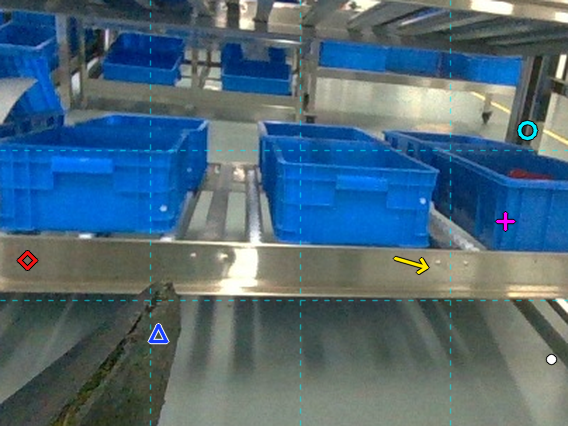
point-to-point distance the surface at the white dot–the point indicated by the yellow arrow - 57.0 cm
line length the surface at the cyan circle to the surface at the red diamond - 162.6 cm
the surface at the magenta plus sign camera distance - 113.0 cm
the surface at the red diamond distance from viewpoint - 103.3 cm
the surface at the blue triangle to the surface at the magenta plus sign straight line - 112.9 cm
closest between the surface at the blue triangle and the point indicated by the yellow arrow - the surface at the blue triangle
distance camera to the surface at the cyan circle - 191.8 cm
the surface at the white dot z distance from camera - 140.3 cm
